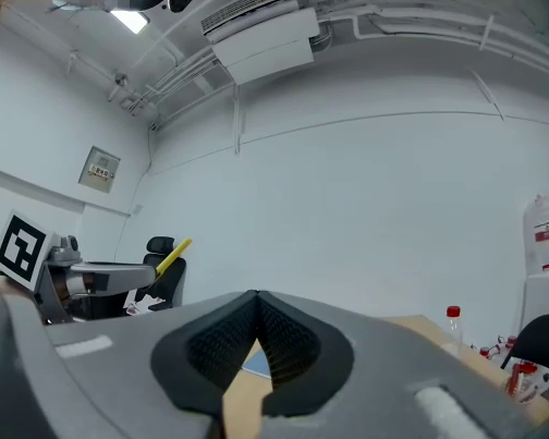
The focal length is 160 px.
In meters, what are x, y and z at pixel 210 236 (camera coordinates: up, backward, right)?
(-0.150, -1.316, -0.531)

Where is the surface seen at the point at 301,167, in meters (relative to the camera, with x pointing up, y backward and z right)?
(0.375, -1.153, 0.196)

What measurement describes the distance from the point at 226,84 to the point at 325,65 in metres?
1.217

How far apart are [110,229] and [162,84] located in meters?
1.989

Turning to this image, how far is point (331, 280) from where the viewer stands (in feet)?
3.062

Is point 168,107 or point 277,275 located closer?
point 277,275

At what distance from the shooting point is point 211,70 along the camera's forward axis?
4.813 feet

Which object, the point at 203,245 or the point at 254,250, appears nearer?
the point at 254,250

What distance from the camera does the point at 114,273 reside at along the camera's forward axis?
0.127 metres

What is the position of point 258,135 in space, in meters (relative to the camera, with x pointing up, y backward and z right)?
(0.747, -1.361, -0.132)

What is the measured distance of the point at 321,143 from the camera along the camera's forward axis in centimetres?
113.1

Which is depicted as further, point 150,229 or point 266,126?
point 150,229

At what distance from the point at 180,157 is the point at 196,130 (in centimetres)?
39.9

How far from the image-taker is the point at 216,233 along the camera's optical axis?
1300 millimetres

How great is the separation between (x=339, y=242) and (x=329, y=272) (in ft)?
0.622

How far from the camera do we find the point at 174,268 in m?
1.313

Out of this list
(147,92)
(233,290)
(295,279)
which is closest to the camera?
(295,279)

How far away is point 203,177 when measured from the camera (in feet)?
4.950

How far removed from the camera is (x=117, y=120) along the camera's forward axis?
147.9 cm

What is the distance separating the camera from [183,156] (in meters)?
1.720

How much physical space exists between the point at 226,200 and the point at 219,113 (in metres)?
1.144

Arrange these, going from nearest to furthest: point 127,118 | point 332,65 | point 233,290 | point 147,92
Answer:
point 233,290, point 332,65, point 147,92, point 127,118

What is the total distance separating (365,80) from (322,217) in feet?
4.292
